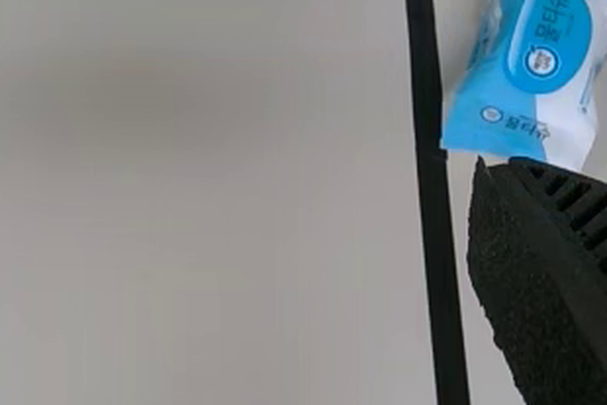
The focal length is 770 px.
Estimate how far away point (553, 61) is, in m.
0.443
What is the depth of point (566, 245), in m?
0.090
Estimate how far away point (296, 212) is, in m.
0.461
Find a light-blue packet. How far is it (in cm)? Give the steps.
Position in the image: (549, 30)
Edge pixels: (477, 45), (594, 79)
Span in the image = √((594 − 477)² + (79 − 45)²) = 122 px
Real span ≈ 7.2 cm
Depth = focal length × real span ÷ span in the image = 770 × 7.2 ÷ 122 = 45.4 cm
